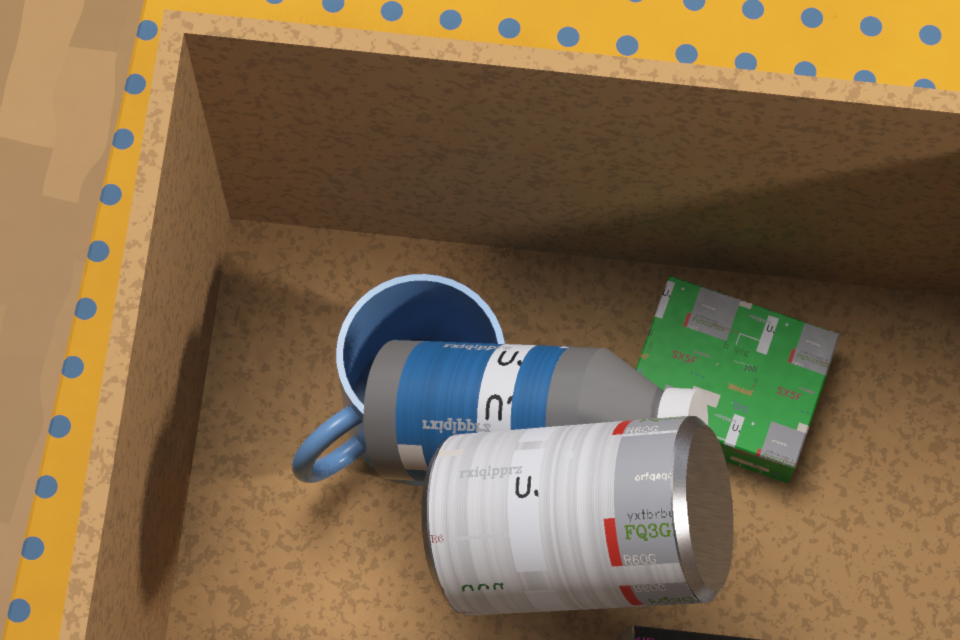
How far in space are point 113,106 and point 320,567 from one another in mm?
914

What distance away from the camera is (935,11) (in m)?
1.278

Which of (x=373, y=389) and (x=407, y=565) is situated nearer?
(x=373, y=389)

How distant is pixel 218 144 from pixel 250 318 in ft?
0.364

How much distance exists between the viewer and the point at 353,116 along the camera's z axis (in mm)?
1094

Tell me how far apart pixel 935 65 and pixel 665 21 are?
141 mm

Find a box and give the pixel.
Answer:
(741, 371)

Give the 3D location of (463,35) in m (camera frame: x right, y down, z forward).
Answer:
(-0.009, -0.147, 1.272)

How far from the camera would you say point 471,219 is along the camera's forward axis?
1199 millimetres

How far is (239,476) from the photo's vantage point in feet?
3.911

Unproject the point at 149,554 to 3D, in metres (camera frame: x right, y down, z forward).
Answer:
(-0.147, 0.104, 1.088)

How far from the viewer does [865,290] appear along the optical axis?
4.020 feet

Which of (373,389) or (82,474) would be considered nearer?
(373,389)

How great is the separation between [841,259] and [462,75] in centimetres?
25.2

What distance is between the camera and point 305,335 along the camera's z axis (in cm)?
121.6

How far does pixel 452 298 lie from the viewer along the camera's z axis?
1.145 meters

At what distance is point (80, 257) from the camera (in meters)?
1.971

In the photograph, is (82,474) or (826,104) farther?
(82,474)
